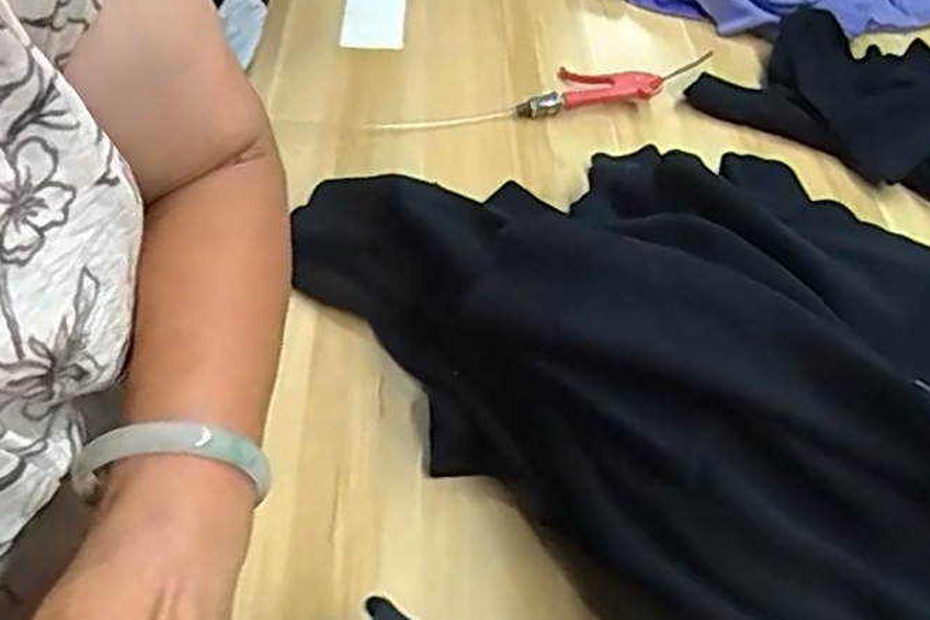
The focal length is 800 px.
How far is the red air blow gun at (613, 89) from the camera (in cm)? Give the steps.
Edge pixels: (515, 113), (712, 52)
Real span ≈ 24.6 cm
Span in pixels = sqrt((712 - 515)^2 + (113 - 52)^2) = 206 px
Depth = focal length * real span / span in pixels = 800 * 24.6 / 206 = 95.5 cm
